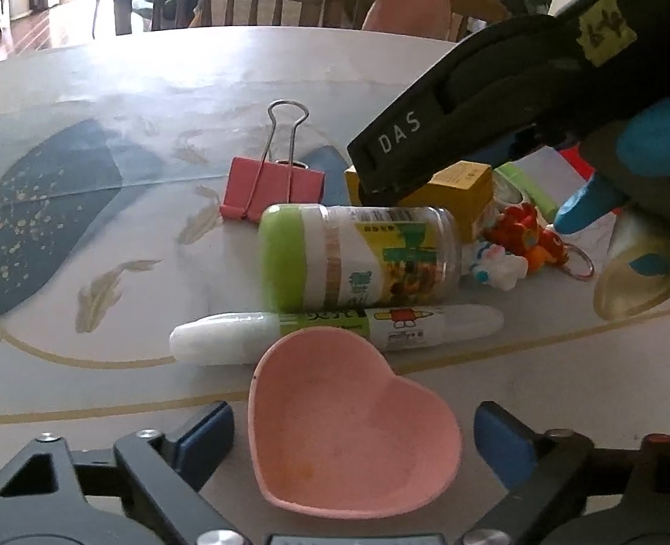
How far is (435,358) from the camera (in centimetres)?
18.9

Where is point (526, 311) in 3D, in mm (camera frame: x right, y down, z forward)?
(98, 19, 217)

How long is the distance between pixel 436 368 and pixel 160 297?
12.5cm

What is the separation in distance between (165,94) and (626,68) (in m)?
0.341

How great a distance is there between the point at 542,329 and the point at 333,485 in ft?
0.450

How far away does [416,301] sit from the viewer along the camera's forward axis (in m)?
0.189

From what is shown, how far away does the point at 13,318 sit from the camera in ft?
0.568

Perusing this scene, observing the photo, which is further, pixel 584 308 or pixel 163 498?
pixel 584 308

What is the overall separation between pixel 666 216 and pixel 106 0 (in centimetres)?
350.3

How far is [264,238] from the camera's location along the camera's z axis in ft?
0.573

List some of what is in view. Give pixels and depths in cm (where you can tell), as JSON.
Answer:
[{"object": "yellow box", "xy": [459, 187], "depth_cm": 19.6}, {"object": "red toy keychain", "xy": [529, 247]}, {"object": "white marker", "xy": [228, 338], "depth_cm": 16.6}, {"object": "green-capped bottle", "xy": [359, 260], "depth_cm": 17.4}, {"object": "pink heart-shaped dish", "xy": [353, 429], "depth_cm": 14.2}]

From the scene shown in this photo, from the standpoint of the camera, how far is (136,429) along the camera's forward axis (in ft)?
0.491

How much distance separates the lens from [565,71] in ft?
0.286

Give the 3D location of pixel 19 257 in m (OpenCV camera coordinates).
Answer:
(-0.167, -0.011, 0.198)

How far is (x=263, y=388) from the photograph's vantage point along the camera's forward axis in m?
0.139

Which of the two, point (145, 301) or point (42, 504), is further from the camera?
point (145, 301)

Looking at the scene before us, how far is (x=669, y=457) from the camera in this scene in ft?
0.235
